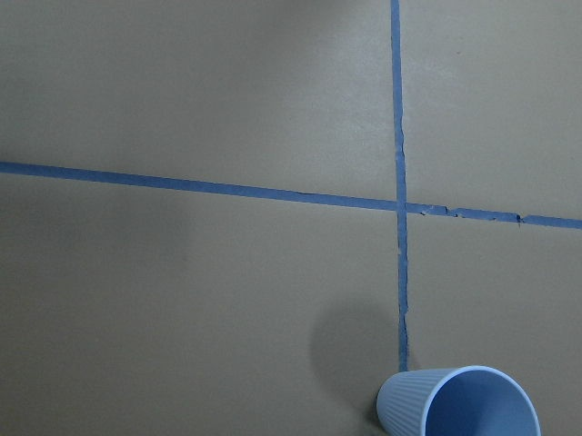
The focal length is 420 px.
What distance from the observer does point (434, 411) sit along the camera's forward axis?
35.3cm

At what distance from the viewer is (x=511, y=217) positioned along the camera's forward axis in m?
0.43

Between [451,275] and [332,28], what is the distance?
281mm

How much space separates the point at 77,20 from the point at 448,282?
1.409ft

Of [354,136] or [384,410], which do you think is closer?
[384,410]

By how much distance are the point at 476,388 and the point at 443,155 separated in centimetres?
22.8

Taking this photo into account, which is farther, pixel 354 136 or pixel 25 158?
pixel 354 136

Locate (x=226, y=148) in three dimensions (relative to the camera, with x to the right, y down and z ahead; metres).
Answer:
(-0.060, -0.067, 0.394)

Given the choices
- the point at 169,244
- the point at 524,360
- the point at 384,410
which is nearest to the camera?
the point at 384,410

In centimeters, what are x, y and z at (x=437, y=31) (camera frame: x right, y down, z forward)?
(16.3, -21.1, 47.0)

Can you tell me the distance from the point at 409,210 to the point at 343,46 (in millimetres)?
185

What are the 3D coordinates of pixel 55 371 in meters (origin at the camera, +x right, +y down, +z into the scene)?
(-0.182, 0.117, 0.326)

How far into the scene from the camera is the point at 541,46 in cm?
49.2

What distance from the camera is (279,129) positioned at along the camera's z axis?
408 millimetres

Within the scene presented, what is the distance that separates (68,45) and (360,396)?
16.19 inches

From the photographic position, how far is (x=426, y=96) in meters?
0.45

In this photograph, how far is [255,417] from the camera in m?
0.34

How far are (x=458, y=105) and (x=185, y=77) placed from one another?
284mm

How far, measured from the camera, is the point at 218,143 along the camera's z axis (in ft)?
1.29

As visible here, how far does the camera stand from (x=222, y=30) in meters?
0.42

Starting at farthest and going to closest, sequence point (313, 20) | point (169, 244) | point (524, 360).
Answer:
1. point (313, 20)
2. point (524, 360)
3. point (169, 244)

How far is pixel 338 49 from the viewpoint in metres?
0.44
